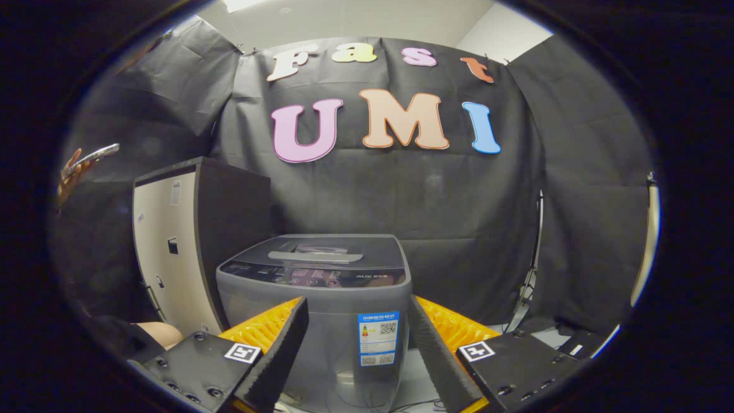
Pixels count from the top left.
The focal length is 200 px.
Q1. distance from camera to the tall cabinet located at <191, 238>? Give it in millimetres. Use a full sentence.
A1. In camera coordinates, the tall cabinet located at <191, 238> has a depth of 297 millimeters.

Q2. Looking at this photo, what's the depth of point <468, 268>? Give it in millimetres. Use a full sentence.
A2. Measured from the camera, point <468, 268> is 726 millimeters away.

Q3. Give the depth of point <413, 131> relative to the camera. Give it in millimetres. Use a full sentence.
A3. From the lens, point <413, 131> is about 748 millimeters away.

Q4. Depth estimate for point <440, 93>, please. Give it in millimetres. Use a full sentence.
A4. Point <440, 93> lies at roughly 762 millimeters from the camera.

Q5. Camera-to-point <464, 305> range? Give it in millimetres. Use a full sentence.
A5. Measured from the camera, point <464, 305> is 717 millimeters away.

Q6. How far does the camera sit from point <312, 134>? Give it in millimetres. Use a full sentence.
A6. The distance from the camera to point <312, 134> is 760 millimeters.

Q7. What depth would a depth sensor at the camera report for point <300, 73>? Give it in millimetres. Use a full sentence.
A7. The distance from the camera to point <300, 73> is 775 millimeters.

